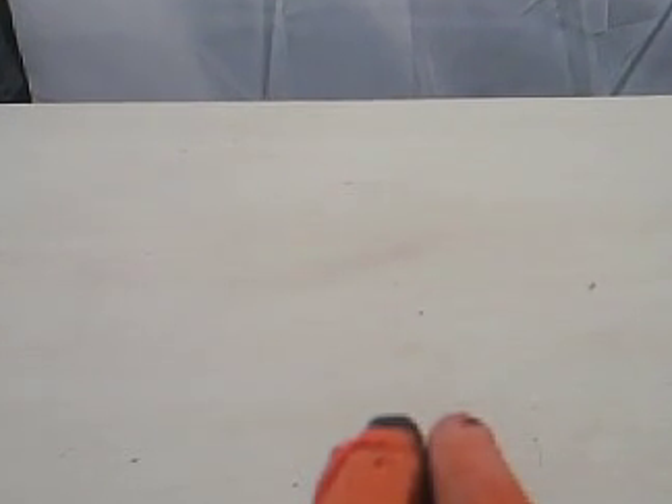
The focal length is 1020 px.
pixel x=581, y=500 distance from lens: 14.6 in
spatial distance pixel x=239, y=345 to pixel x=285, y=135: 8.6 in
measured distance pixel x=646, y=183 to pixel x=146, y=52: 16.9 in
